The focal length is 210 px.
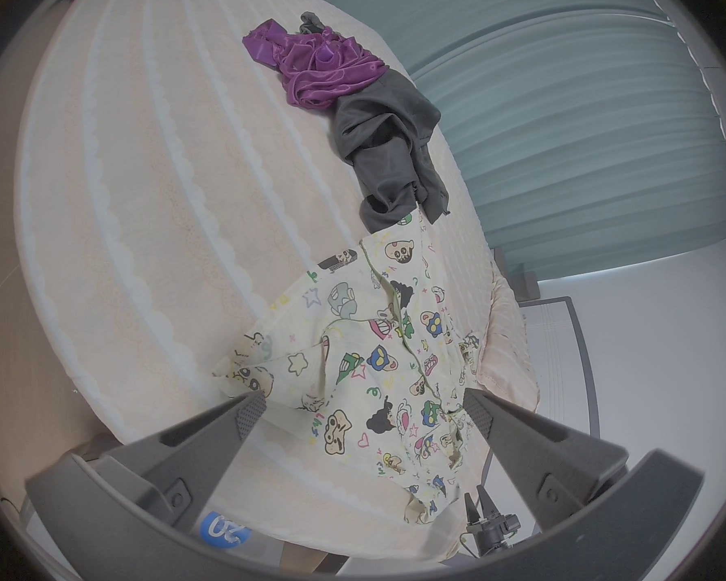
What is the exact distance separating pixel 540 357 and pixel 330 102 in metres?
1.283

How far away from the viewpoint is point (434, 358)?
37.1 cm

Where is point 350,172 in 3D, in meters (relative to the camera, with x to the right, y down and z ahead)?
(-0.020, -0.185, 0.303)

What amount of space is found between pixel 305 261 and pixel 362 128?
0.212 meters

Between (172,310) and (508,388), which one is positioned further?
(508,388)

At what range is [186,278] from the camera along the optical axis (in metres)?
0.133

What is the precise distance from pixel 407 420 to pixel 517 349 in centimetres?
74.6

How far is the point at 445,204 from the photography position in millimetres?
602

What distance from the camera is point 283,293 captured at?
19.4cm

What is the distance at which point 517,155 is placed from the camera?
100.8 cm

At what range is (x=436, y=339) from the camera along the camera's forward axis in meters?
0.380

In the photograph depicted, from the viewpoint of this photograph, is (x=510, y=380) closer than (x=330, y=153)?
No

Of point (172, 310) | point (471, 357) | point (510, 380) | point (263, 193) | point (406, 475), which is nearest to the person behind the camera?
point (172, 310)

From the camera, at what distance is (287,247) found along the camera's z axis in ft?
0.684

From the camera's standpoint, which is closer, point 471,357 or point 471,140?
point 471,357

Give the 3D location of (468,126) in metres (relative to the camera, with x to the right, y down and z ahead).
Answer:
(0.685, -1.069, 1.066)

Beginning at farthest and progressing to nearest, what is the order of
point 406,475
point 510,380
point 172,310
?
point 510,380 > point 406,475 > point 172,310

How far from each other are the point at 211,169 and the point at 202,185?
0.020 metres

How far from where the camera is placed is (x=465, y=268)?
0.657m

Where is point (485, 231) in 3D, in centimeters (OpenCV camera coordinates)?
(92.0, -44.3, 141.3)

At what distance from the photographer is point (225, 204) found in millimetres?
164

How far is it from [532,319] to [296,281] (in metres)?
1.420

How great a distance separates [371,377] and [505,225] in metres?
1.569
